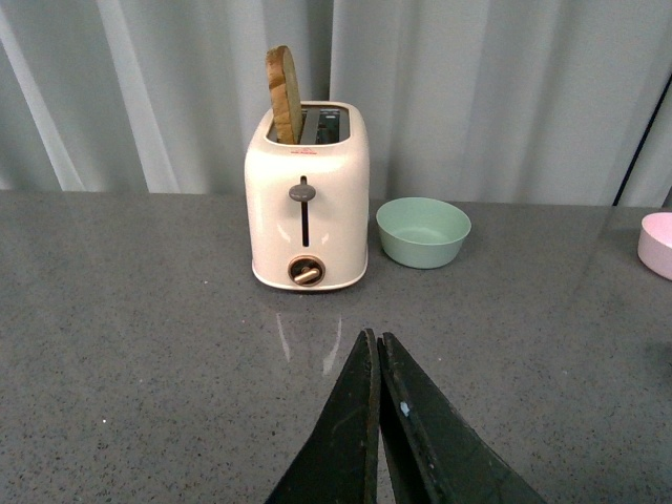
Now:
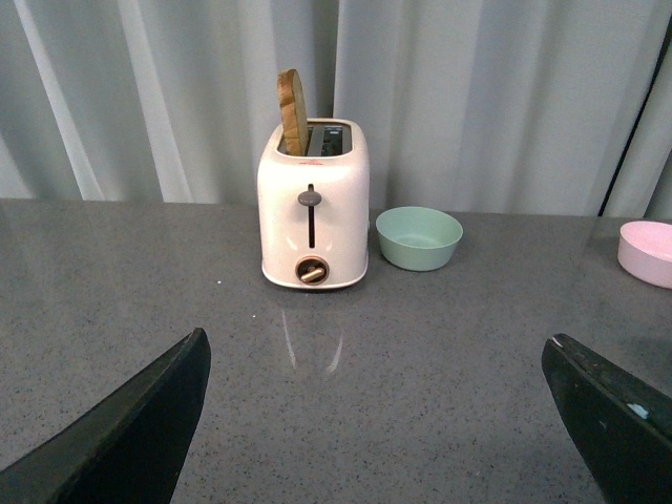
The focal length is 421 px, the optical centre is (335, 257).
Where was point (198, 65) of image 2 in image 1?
[182, 43]
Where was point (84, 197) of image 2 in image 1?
[63, 188]
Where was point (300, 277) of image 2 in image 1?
[294, 278]
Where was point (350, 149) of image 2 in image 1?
[347, 136]
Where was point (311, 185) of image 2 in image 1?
[304, 177]
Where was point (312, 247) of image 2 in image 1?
[306, 245]
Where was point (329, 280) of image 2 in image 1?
[325, 281]
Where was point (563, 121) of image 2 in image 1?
[579, 103]
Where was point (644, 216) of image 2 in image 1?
[663, 206]
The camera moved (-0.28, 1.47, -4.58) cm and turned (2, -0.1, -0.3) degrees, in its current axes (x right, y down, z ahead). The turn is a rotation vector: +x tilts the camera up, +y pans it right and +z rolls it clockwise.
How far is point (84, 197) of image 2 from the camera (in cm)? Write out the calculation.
In image 1: (63, 188)
Lens distortion: small
Without the rotation = (63, 188) rotated by (-2, 0.1, 0.3) degrees = (66, 202)
Disparity in x = 66 − 84 = -18 px
Pixels from centre = 66 − 335 = -269 px
Depth = (focal length × move right − pixels from centre × move ahead) ÷ disparity = (421 × (-0.28) − (-269) × (-4.58)) ÷ (-18) = (-117.88 − 1232.02) ÷ (-18) = -1349.9 ÷ (-18) = 75.0 cm
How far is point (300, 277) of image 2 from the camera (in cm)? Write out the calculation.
In image 1: (294, 278)
Lens distortion: small
Without the rotation = (294, 278) rotated by (-2, 0.1, 0.3) degrees = (294, 293)
Disparity in y = 293 − 277 = 16 px
Pixels from centre = 293 − 257 = 36 px
Depth = (focal length × move down − pixels from centre × move ahead) ÷ disparity = (421 × 1.47 − 36 × (-4.58)) ÷ 16 = (618.87 − (-164.88)) ÷ 16 = 783.75 ÷ 16 = 49.0 cm
